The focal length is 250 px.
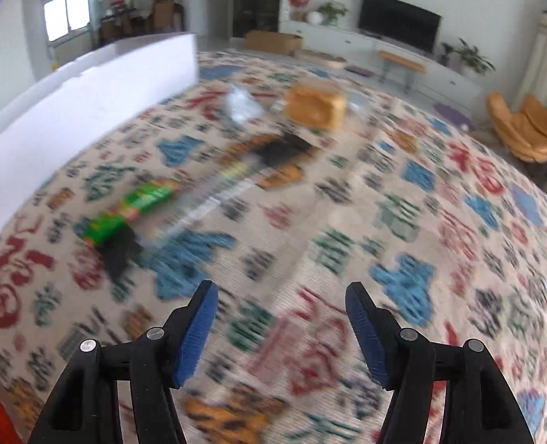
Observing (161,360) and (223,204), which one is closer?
(161,360)

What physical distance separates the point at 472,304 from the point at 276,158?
0.222m

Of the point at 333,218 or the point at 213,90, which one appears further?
the point at 213,90

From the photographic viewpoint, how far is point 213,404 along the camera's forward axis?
10.8 cm

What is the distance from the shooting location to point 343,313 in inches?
5.83

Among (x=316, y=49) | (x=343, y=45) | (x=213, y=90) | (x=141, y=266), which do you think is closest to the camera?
(x=141, y=266)

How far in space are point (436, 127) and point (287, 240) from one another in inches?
14.25

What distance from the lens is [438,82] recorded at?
5.647 feet

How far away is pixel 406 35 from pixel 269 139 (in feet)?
8.795

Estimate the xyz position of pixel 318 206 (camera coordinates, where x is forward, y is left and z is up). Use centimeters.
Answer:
(20.5, -3.8, 1.3)

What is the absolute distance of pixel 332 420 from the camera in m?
0.104

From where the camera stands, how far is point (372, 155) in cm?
25.7

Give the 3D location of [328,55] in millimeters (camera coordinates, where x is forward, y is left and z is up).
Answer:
(2139, -579, 1780)

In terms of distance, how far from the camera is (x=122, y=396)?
0.102 meters

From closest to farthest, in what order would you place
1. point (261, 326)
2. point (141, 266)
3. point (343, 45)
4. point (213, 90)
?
point (261, 326)
point (141, 266)
point (213, 90)
point (343, 45)

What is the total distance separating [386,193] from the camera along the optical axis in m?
0.220

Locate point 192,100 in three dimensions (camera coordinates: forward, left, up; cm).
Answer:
(32.7, 12.3, 18.4)

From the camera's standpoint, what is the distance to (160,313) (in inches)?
5.57

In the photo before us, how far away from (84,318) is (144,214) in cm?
9.7

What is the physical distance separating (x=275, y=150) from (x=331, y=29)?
2742 mm

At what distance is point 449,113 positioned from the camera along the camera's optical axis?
167.2 centimetres

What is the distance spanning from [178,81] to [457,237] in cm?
43.9
